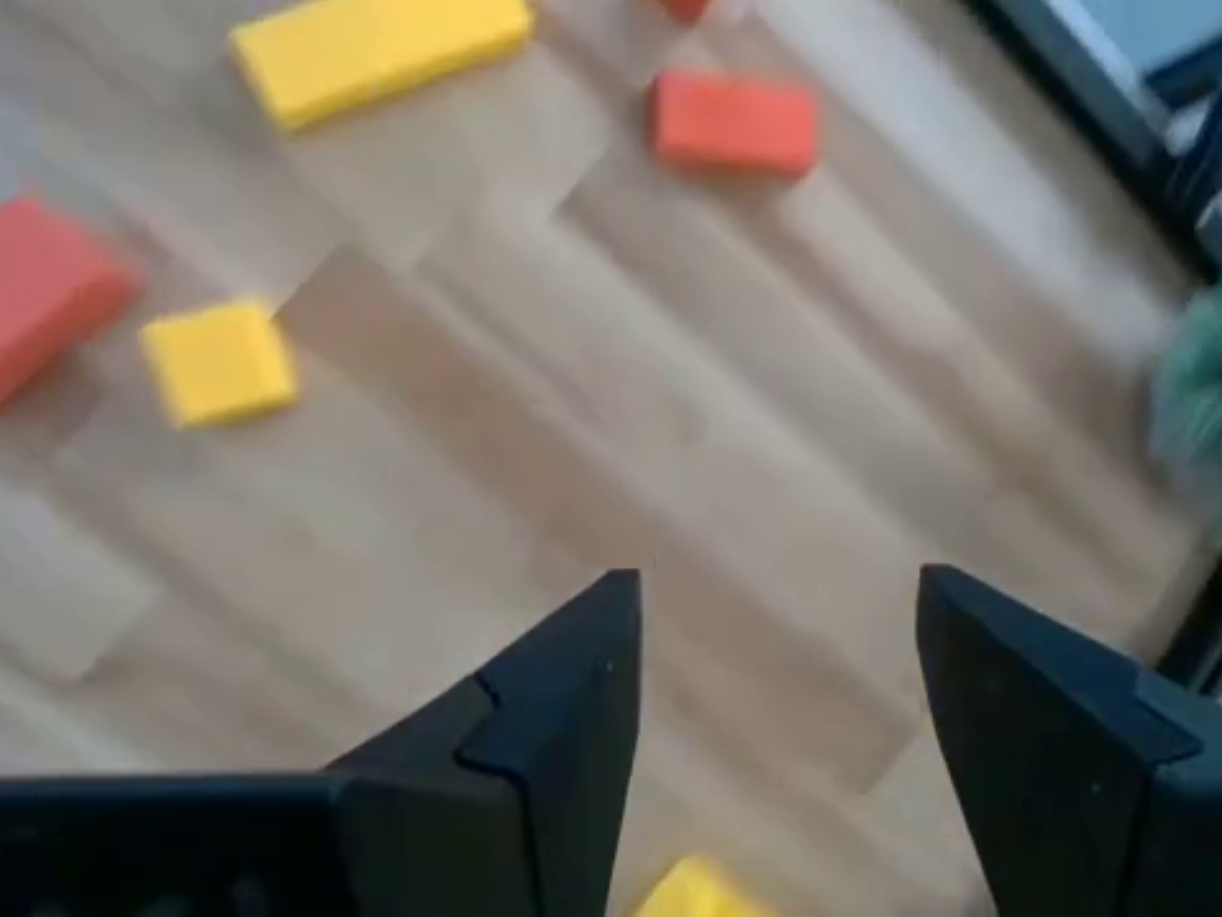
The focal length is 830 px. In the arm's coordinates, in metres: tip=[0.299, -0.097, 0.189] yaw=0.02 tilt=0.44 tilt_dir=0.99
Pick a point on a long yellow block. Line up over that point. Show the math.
Long yellow block: at (344, 49)
Spot straight below the gripper: (597, 506)
Error right in the image ≈ -0.084 m
Error up in the image ≈ 0.149 m
Image right, in the arm's axes = (cos(yaw), sin(yaw)) = (cos(0.02), sin(0.02)) = (1.000, 0.020)
Image up, in the arm's axes = (-sin(yaw), cos(yaw)) = (-0.020, 1.000)
Move = error right · image right + error up · image up = -0.084 · (1.000, 0.020) + 0.149 · (-0.020, 1.000) = (-0.087, 0.147) m
New position = tip + move = (0.299, -0.097) + (-0.087, 0.147) = (0.212, 0.050) m
Length of the move = √((-0.087)² + 0.147²) = 0.171 m
Lined up before moving (within 0.02 m)? 0.171 ≥ 0.02, so no
